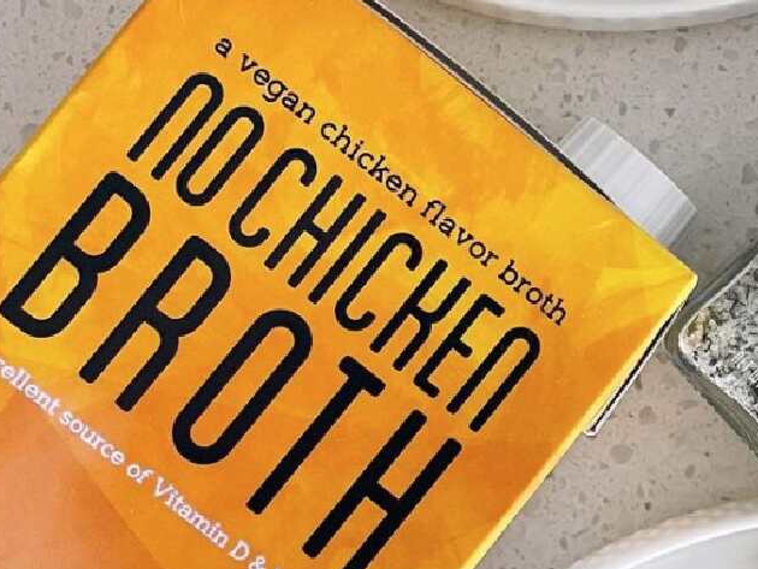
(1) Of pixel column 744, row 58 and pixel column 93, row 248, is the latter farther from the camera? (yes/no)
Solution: no
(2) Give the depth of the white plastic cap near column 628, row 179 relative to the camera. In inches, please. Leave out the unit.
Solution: 16.5
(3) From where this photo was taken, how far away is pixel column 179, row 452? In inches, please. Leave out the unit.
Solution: 15.3
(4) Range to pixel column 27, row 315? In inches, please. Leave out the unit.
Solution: 15.4
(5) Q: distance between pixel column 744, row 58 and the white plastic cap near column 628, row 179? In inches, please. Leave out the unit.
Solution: 3.1
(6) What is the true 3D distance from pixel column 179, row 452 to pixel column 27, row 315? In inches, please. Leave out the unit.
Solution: 1.3
